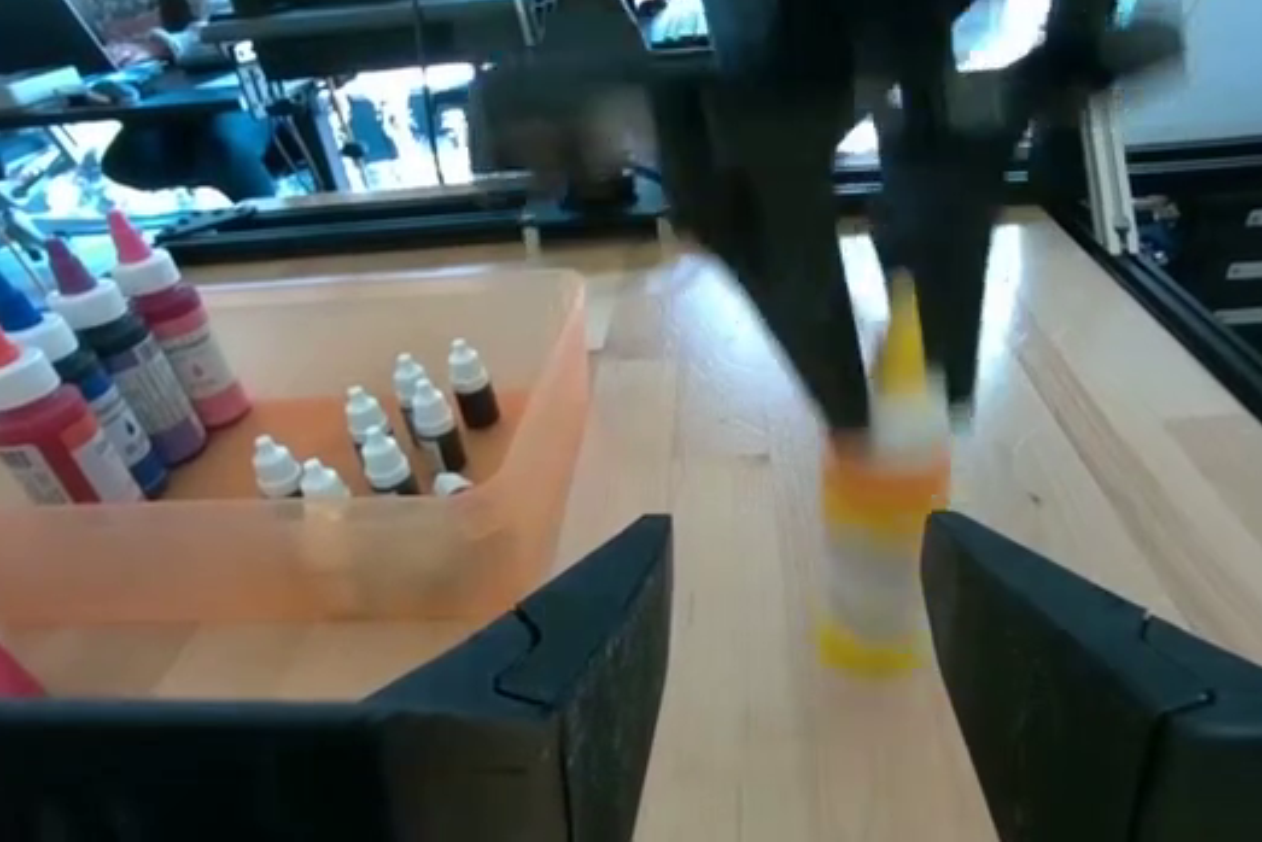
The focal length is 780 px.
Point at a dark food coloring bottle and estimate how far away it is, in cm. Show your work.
Position in the image: (466, 370)
Opposite edges: (457, 338), (485, 428)
Size in pixels = sqrt((485 - 457)^2 + (428 - 338)^2) = 94 px
Real size ≈ 4.9 cm
Depth = focal length * real size / size in pixels = 780 * 4.9 / 94 = 40.7 cm
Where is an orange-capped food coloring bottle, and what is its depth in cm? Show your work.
Position in the image: (884, 483)
Opposite edges: (823, 472), (949, 476)
Size in pixels = sqrt((949 - 823)^2 + (476 - 472)^2) = 126 px
Real size ≈ 3.4 cm
Depth = focal length * real size / size in pixels = 780 * 3.4 / 126 = 21.0 cm
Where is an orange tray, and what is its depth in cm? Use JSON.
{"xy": [199, 556], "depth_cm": 28.2}
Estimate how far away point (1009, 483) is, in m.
0.355
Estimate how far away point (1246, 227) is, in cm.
63.1
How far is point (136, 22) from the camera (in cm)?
210.9
